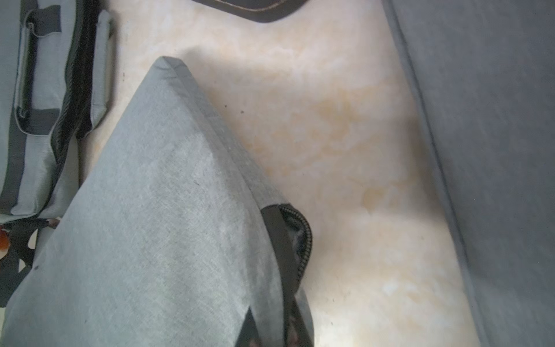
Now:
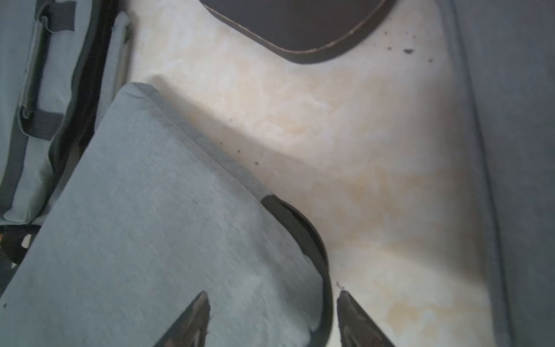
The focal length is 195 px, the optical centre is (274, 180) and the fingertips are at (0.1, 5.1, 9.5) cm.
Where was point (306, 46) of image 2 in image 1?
[270, 3]
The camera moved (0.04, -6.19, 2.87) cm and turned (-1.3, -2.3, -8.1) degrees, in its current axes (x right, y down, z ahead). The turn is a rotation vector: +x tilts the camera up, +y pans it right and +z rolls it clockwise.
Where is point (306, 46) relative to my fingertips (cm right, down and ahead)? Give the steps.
Same point in image 1: (270, 3)
Lens distortion: small, but non-square pixels can throw off triangulation
Depth ≈ 15.3 cm
Right of the camera ≈ 2.6 cm
Down from the camera ≈ -9.9 cm
From the fingertips = (right, down, depth) - fingertips = (2.6, -9.9, 15.3) - (0.1, 5.1, 9.5) = (2.5, -15.0, 5.8) cm
Is that point where the fingertips would close? no
